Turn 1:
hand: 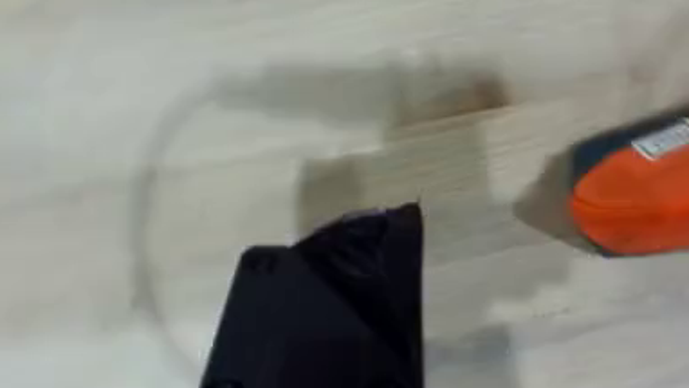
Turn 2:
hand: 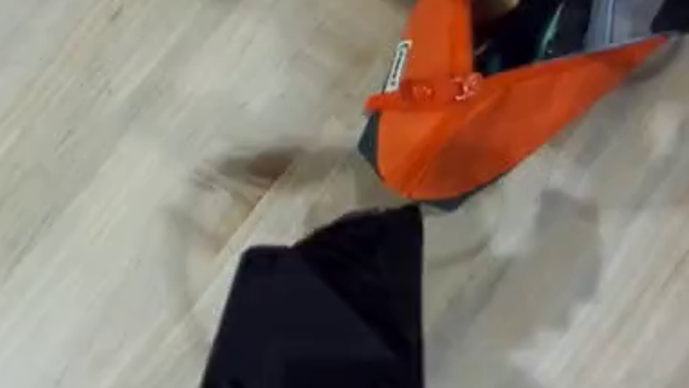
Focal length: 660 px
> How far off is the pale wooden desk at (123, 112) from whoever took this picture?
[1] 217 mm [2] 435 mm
2
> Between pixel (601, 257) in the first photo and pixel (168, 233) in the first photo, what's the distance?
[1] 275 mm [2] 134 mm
1
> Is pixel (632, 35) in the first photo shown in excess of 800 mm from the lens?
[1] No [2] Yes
1
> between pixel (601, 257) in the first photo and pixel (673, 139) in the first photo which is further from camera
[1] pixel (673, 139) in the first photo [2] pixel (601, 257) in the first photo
2
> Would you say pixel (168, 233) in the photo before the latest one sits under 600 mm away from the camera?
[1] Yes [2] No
1
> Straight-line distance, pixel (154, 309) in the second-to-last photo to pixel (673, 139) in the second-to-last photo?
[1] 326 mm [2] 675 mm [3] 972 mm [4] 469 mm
1
